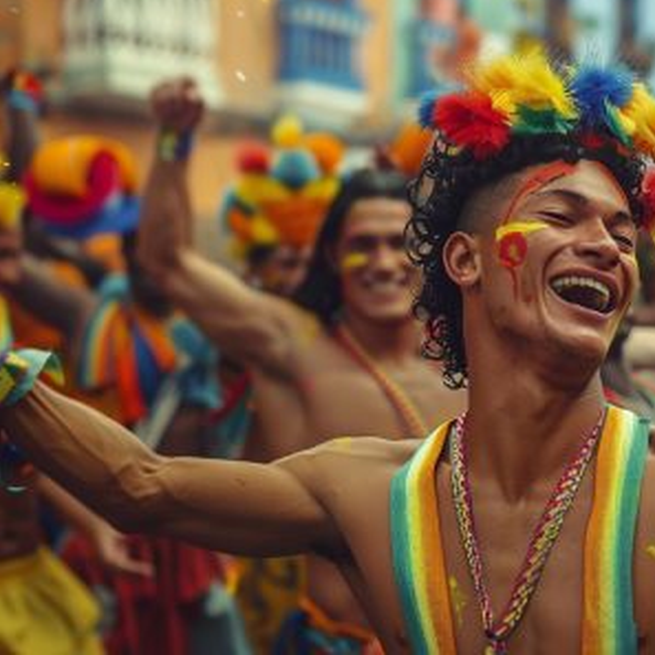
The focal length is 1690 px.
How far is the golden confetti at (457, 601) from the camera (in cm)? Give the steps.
Opposite edges: (451, 575), (459, 621)
Actual size ≈ 7.4 cm
Size in pixels = √((459 - 451)² + (621 - 575)²) = 47 px
Distance = focal length · actual size / size in pixels = 1690 · 7.4 / 47 = 266.1 cm
